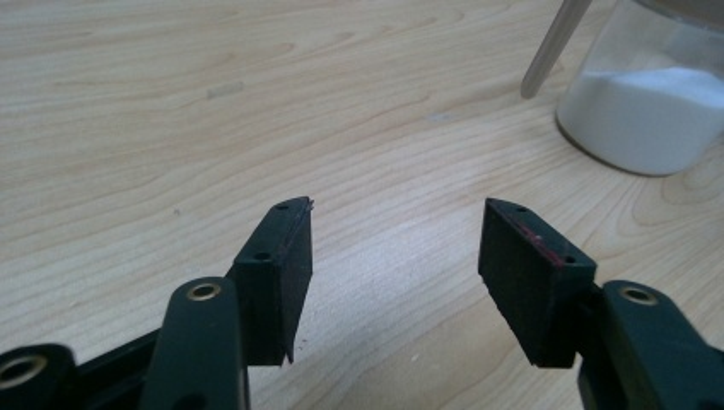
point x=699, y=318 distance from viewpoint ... 14.7 cm
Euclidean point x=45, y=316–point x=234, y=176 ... 8.4 cm
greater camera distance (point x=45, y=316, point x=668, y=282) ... Point x=668, y=282
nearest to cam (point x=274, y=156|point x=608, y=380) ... Point x=608, y=380
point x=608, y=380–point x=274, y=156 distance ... 15.8 cm
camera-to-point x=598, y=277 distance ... 15.5 cm
